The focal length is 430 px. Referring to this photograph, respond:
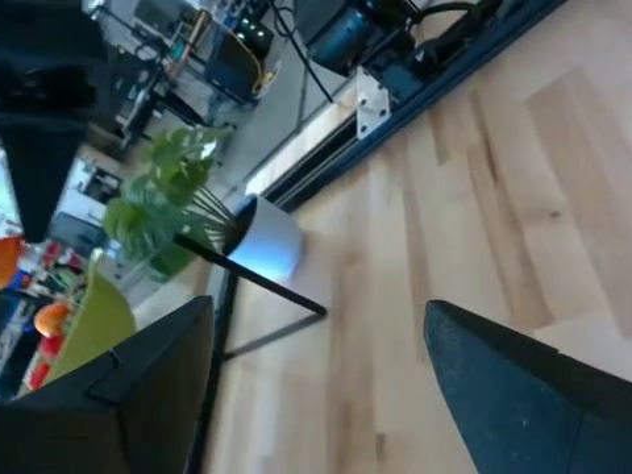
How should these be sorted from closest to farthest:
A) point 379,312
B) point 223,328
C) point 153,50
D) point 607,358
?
1. point 607,358
2. point 379,312
3. point 223,328
4. point 153,50

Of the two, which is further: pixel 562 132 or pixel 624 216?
pixel 562 132

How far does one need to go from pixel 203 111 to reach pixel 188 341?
15.446ft

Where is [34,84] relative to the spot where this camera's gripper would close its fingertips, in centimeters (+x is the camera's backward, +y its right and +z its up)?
(-9.2, -14.2, 9.6)

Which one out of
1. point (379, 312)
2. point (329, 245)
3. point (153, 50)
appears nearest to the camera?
point (379, 312)

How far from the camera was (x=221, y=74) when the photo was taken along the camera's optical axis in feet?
13.637

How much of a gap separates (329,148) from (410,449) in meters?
0.392

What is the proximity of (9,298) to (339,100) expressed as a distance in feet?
9.856

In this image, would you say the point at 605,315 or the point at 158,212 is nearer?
the point at 605,315

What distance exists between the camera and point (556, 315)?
0.267 metres

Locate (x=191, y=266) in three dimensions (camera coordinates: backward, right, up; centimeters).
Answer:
(-38.2, -11.4, -2.7)

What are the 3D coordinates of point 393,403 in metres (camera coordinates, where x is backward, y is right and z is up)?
(-0.327, 0.058, -0.126)

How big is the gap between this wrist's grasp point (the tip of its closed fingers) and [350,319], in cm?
30.7

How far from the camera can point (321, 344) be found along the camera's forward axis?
1.395 ft

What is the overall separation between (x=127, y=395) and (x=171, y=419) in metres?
0.020

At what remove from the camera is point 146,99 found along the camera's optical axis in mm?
4041

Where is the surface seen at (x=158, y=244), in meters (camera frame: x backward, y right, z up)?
(-0.409, -0.155, -0.007)

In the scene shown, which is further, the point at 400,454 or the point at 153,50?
the point at 153,50

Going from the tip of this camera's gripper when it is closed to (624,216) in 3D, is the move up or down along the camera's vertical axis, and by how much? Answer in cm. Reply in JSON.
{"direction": "up", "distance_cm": 3.2}

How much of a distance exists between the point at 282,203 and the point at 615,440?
1.854 feet

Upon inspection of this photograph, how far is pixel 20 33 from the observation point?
0.518ft

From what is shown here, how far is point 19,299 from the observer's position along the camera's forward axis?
2788 mm

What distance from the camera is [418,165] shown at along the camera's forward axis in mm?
440

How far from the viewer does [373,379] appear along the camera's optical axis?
0.352 meters

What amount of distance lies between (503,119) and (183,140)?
31.3cm

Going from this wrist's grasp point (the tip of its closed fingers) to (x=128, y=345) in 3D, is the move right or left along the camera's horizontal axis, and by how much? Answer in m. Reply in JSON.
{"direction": "left", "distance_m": 0.035}

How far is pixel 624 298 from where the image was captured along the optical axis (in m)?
0.244
